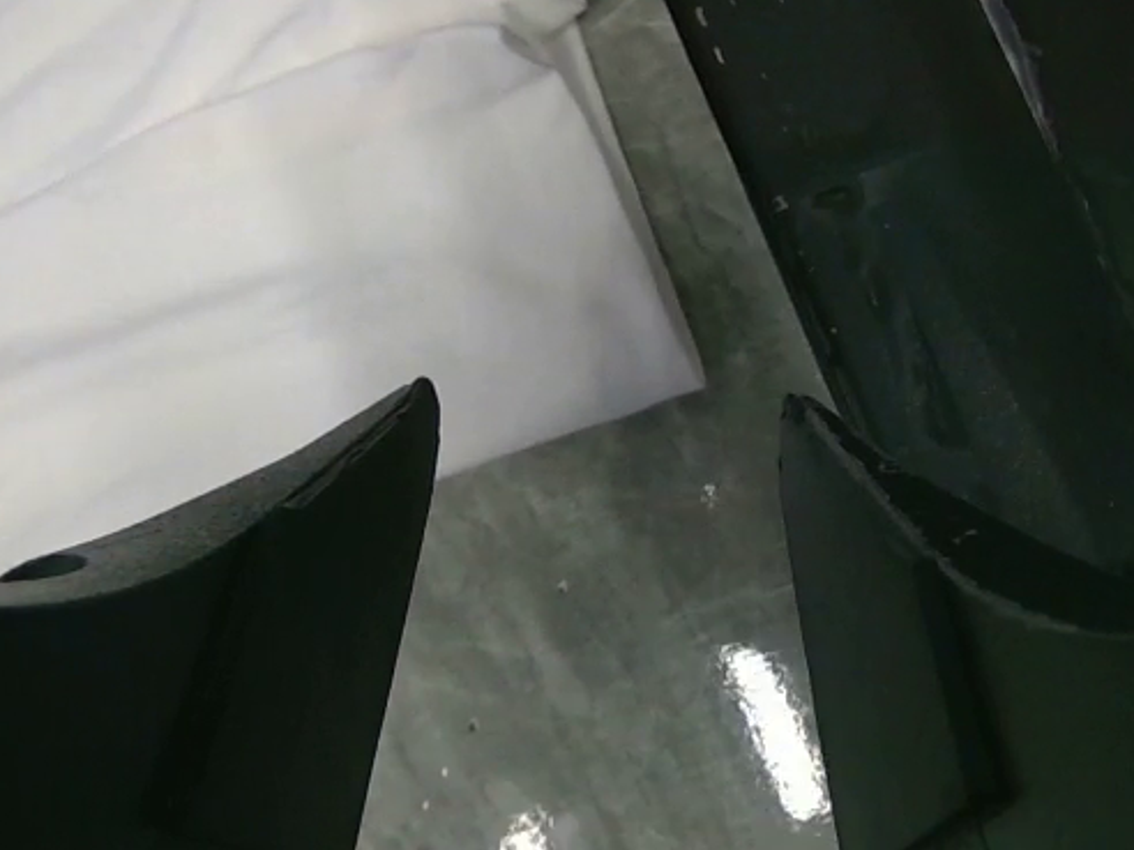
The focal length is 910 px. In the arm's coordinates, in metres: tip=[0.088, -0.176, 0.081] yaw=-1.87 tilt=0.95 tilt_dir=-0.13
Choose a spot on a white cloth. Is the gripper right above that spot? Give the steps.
White cloth: pixel (259, 162)
Where the gripper would land: (691, 394)
Error right in the image ≈ -0.124 m
Error up in the image ≈ 0.062 m
Image right, in the arm's axes = (cos(yaw), sin(yaw)) = (cos(-1.87), sin(-1.87)) = (-0.295, -0.956)
Image up, in the arm's axes = (-sin(yaw), cos(yaw)) = (0.956, -0.295)
Move = error right × image right + error up × image up = -0.124 × (-0.295, -0.956) + 0.062 × (0.956, -0.295) = (0.096, 0.100) m
New position = tip + move = (0.088, -0.176) + (0.096, 0.100) = (0.184, -0.076) m
Length of the move = √(0.096² + 0.100²) = 0.139 m
Lined up (within 0.02 m)? 0.139 ≥ 0.02, so no
